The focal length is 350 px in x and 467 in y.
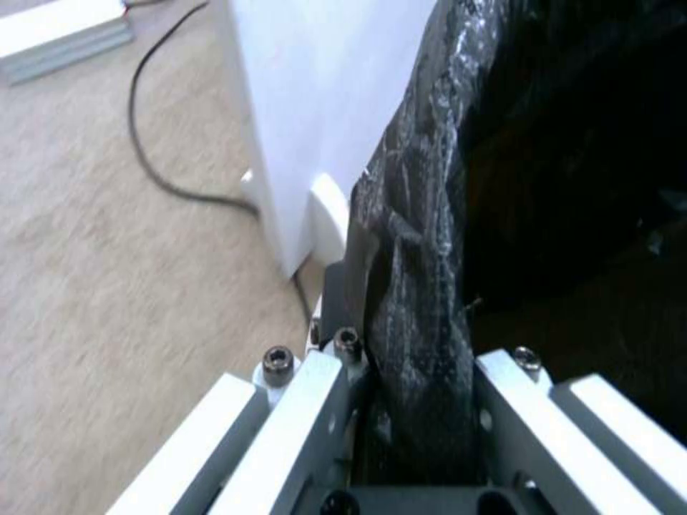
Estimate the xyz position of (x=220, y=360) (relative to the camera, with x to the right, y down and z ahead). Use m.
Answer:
(-0.152, 0.095, 0.424)

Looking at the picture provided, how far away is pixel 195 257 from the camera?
0.50 metres

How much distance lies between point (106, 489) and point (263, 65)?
1.165 feet

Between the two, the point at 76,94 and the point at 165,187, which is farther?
the point at 76,94

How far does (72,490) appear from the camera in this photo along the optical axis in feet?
1.17

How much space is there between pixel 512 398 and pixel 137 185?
0.62m

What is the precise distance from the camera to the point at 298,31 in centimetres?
31.4

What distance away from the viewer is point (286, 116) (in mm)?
343

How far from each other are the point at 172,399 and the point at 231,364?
70 millimetres

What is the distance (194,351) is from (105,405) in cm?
10.4

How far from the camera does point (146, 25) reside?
81.0cm

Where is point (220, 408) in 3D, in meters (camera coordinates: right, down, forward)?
(-0.029, 0.026, 0.081)

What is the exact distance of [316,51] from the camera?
34.3 centimetres

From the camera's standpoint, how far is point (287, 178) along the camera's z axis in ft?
1.26

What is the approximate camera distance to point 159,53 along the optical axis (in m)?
0.75

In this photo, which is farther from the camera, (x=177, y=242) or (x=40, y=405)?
(x=177, y=242)

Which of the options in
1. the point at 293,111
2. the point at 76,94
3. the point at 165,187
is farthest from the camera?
the point at 76,94

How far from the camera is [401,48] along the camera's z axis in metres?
0.47

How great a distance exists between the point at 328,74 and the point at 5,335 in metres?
0.48

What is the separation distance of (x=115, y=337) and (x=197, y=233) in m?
0.15

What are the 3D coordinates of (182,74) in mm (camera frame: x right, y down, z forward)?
(-334, -280, 713)

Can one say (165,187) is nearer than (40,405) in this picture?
No

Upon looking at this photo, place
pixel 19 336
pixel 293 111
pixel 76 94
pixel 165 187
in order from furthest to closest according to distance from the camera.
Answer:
pixel 76 94, pixel 165 187, pixel 19 336, pixel 293 111
